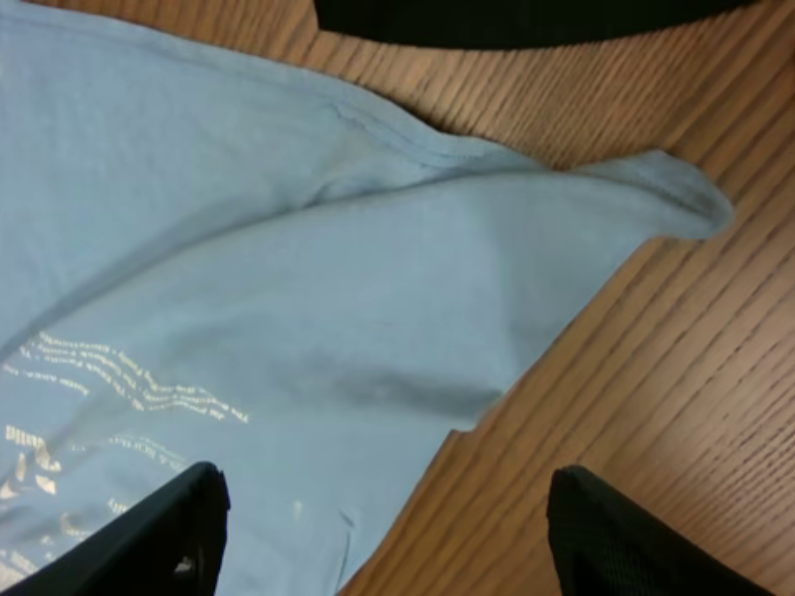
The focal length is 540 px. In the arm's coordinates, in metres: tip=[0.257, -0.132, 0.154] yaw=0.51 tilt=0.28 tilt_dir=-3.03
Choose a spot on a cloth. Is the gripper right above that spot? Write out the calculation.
Cloth: pixel (231, 273)
Going straight down, the gripper lands at: (480, 264)
Gap right in the image: about -0.129 m
Gap up in the image: about -0.016 m
Image right, in the arm's axes = (cos(yaw), sin(yaw)) = (cos(0.51), sin(0.51)) = (0.873, 0.488)
Image up, in the arm's axes = (-sin(yaw), cos(yaw)) = (-0.488, 0.873)
Move = gap right * image right + gap up * image up = -0.129 * (0.873, 0.488) + (-0.016) * (-0.488, 0.873) = (-0.105, -0.077) m
Target = tip + move = (0.257, -0.132) + (-0.105, -0.077) = (0.152, -0.209) m
Length of the move = sqrt((-0.105)^2 + (-0.077)^2) = 0.130 m
Lined up (within 0.02 m)? 0.130 >= 0.02, so no
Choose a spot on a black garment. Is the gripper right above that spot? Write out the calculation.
Black garment: pixel (540, 30)
Going straight down, the gripper lands at: (480, 264)
Gap right in the image: about 0.018 m
Gap up in the image: about 0.096 m
Image right, in the arm's axes = (cos(yaw), sin(yaw)) = (cos(0.51), sin(0.51)) = (0.873, 0.488)
Image up, in the arm's axes = (-sin(yaw), cos(yaw)) = (-0.488, 0.873)
Move = gap right * image right + gap up * image up = 0.018 * (0.873, 0.488) + 0.096 * (-0.488, 0.873) = (-0.031, 0.093) m
Target = tip + move = (0.257, -0.132) + (-0.031, 0.093) = (0.226, -0.039) m
Length of the move = sqrt((-0.031)^2 + 0.093^2) = 0.098 m
Lined up (within 0.02 m)? 0.098 >= 0.02, so no
